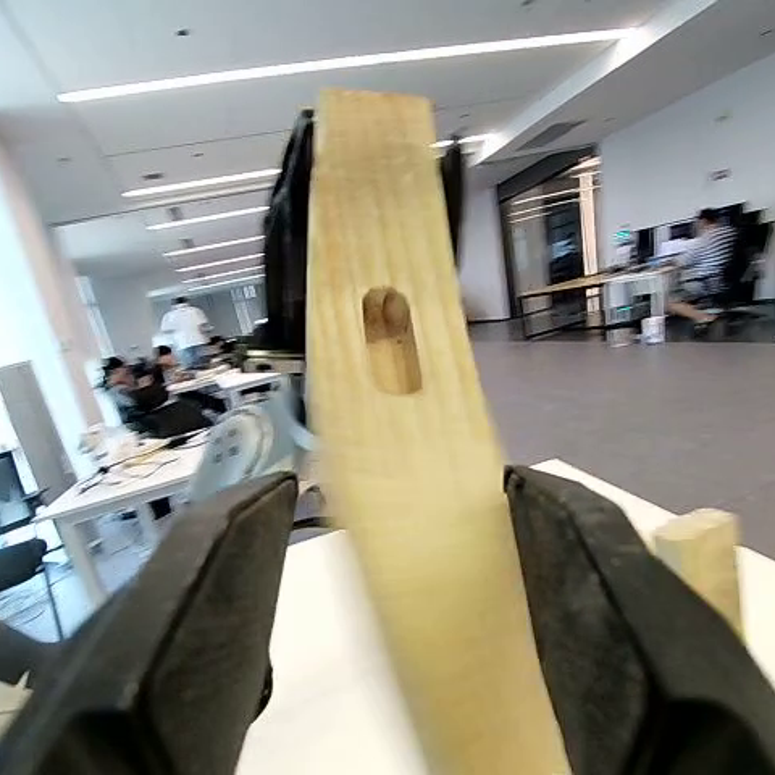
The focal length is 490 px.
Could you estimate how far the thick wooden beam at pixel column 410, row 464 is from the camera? Roughly 10.5 cm
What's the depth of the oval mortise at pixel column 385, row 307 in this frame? Roughly 12.4 cm
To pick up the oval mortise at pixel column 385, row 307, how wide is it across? Roughly 1.2 cm
